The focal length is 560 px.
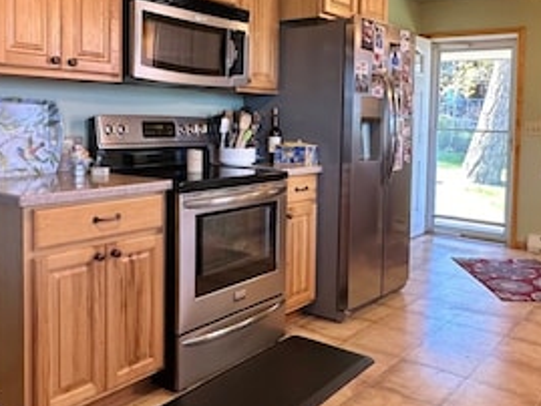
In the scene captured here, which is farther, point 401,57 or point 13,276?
point 401,57

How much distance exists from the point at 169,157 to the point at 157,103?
0.31 metres

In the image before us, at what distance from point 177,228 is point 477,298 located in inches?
93.3

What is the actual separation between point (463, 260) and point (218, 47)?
3012 mm

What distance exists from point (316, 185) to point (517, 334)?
1411 millimetres

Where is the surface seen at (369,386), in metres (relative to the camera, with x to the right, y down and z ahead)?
(0.45, 0.82, 2.64)

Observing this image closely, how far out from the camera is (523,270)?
4.52 metres

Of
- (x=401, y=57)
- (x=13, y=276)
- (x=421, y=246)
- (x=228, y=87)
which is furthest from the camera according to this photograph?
(x=421, y=246)

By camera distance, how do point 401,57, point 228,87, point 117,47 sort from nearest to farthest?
point 117,47
point 228,87
point 401,57

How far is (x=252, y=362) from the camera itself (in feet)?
9.36

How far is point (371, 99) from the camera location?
3.36 m

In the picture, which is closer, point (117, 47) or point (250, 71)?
point (117, 47)

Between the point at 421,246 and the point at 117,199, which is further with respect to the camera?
the point at 421,246

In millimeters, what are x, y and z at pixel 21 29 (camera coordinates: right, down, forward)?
(-966, -685, 2175)

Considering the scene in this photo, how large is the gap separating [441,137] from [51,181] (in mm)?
4390

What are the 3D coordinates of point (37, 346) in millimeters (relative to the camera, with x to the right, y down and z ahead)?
(-814, 491, 2078)

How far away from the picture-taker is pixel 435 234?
5.83 metres

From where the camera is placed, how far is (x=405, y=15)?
5.34 meters

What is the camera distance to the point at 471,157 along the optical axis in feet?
18.4

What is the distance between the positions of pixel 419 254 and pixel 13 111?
12.0 feet

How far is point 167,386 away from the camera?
2602 mm

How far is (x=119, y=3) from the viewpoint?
2496 millimetres

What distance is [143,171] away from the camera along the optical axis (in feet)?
8.93
